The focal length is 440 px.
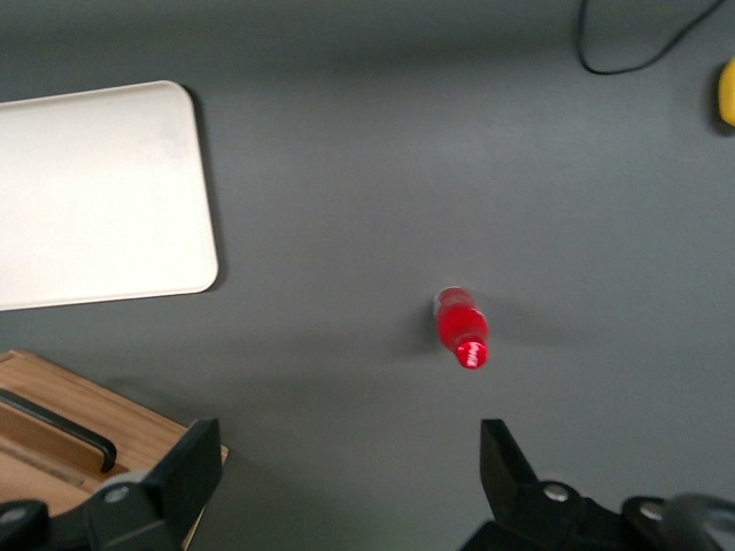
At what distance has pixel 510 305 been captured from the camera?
22.37 inches

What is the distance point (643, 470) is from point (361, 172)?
54.8cm

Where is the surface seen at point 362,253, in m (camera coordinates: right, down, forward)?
(-0.014, -0.029, 0.571)

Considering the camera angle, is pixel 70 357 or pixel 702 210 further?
pixel 70 357

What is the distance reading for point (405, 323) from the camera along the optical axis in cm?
58.2

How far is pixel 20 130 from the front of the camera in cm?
57.7

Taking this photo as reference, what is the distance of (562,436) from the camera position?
592mm

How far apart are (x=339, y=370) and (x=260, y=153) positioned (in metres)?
0.302

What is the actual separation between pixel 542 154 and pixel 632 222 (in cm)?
13.9

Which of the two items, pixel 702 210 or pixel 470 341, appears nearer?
pixel 470 341

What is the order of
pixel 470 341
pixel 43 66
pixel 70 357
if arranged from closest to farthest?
pixel 470 341 → pixel 43 66 → pixel 70 357

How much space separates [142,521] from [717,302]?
2.176ft

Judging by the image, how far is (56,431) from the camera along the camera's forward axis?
523 millimetres

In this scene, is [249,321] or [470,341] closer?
[470,341]

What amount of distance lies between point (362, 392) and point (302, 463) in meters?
0.141

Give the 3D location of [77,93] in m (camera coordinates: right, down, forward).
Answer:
(-0.380, -0.235, 0.563)

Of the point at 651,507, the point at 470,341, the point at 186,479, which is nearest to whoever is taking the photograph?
the point at 651,507

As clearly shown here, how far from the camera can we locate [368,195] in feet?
1.830

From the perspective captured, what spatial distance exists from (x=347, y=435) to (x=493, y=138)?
0.437 meters

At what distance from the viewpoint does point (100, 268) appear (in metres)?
0.601

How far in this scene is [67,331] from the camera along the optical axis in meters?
0.621

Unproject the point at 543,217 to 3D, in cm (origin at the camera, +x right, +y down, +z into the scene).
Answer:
(21.1, -7.2, 54.7)

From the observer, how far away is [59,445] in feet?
1.659
